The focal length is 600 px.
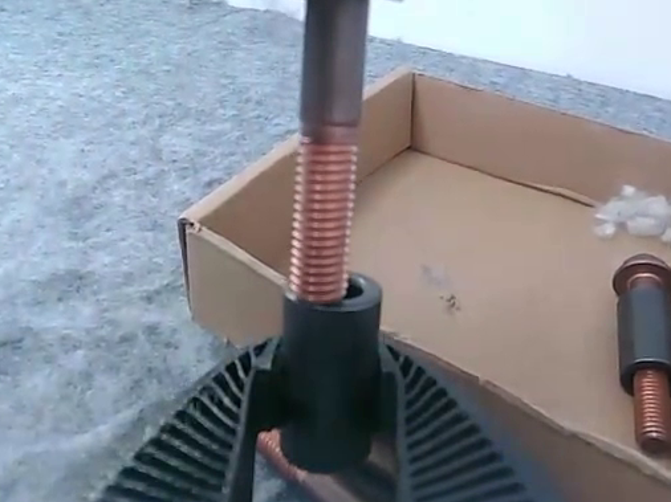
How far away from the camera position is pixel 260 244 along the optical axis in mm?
211

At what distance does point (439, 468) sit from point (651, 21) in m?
0.367

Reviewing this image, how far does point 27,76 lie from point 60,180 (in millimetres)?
134

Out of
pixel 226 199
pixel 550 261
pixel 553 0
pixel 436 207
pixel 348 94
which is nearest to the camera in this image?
pixel 348 94

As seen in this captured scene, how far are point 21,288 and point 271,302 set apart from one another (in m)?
0.107

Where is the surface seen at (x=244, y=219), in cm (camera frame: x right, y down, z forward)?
(-2.9, -1.0, 19.5)

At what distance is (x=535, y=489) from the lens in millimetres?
81

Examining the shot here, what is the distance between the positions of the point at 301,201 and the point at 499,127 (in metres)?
0.197

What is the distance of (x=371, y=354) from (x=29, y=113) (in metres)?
0.293

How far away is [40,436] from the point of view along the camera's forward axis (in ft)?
0.556

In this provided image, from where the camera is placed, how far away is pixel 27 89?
351mm

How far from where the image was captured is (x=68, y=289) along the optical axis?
0.711ft

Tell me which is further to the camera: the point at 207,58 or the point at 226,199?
the point at 207,58

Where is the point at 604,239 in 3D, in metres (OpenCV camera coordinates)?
(0.111, -0.005, 0.242)

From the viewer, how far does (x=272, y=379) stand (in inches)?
4.28

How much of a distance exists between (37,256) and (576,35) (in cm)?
33.9

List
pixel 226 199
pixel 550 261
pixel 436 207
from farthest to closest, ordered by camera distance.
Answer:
1. pixel 436 207
2. pixel 550 261
3. pixel 226 199

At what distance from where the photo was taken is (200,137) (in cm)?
31.1

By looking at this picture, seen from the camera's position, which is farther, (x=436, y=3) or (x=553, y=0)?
(x=436, y=3)

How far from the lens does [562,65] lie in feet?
1.292

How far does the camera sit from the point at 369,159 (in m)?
0.267

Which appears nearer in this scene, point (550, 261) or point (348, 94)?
point (348, 94)

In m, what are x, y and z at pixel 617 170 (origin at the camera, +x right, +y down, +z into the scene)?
(0.120, -0.034, 0.249)
